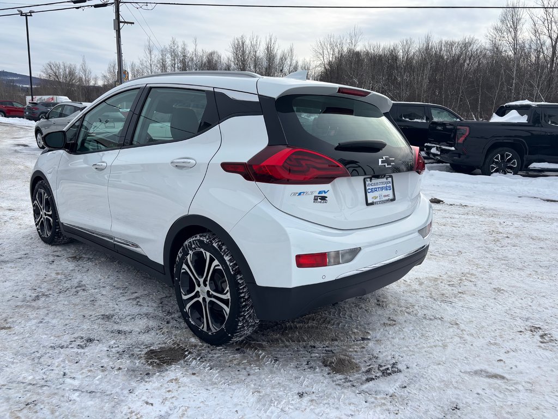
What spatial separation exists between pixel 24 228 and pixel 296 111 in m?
4.59

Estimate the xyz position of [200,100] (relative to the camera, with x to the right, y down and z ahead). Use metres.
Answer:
(-0.54, -0.75, 2.89)

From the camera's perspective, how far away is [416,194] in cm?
315

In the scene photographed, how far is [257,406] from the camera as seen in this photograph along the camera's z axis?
224 cm

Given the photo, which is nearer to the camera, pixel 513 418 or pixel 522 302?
pixel 513 418

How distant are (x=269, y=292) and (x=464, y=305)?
1972 mm

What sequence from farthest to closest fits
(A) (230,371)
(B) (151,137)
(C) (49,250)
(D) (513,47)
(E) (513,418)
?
1. (D) (513,47)
2. (C) (49,250)
3. (B) (151,137)
4. (A) (230,371)
5. (E) (513,418)

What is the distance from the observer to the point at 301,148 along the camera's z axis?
240 centimetres

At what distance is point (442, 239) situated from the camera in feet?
17.7

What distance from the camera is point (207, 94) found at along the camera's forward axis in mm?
2857

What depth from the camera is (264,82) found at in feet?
8.55

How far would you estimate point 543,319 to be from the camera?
128 inches

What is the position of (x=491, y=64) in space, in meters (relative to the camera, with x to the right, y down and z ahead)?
(21.33, -14.50, 42.12)

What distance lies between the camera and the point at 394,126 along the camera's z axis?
10.8 feet

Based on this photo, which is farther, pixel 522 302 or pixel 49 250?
pixel 49 250

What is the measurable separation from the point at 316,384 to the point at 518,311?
77.5 inches

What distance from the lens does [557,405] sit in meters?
2.28

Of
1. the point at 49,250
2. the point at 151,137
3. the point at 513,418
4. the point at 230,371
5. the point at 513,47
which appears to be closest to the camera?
the point at 513,418

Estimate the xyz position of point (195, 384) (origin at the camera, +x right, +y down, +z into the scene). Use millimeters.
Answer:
(-479, 1003, 2406)

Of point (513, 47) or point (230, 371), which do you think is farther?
point (513, 47)

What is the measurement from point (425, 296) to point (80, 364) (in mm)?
2739

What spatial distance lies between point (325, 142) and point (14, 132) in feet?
76.1

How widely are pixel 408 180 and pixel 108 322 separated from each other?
244cm
